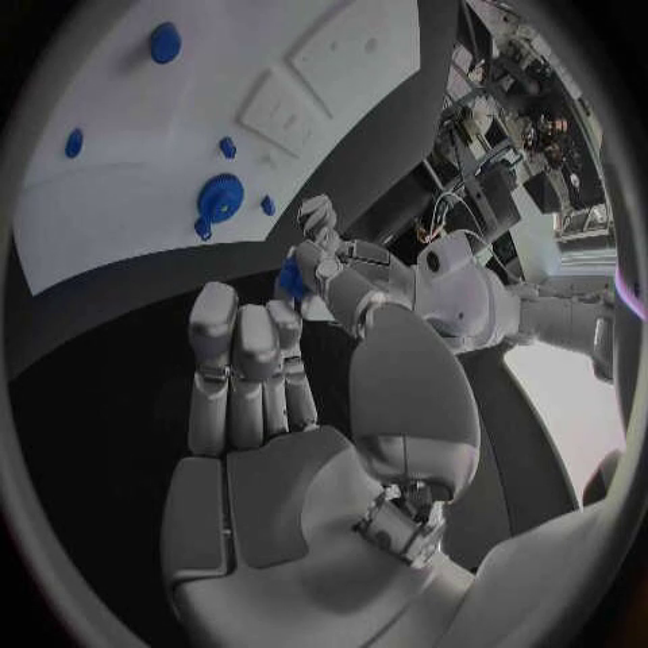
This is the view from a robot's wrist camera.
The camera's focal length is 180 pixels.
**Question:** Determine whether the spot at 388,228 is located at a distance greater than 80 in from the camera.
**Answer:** no

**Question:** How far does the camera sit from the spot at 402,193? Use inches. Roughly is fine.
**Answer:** 40 in

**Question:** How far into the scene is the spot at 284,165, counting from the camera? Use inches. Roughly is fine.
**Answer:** 8 in

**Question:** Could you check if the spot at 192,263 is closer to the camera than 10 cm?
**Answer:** no

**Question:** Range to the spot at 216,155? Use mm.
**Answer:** 139 mm

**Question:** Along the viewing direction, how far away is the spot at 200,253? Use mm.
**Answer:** 251 mm

